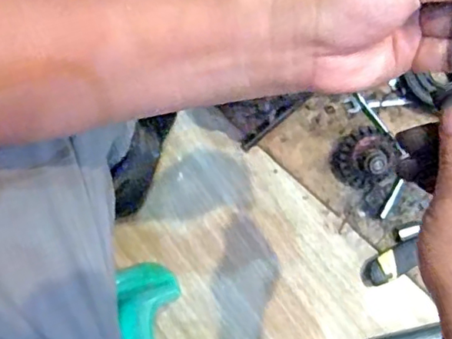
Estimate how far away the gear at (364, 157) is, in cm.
75.4
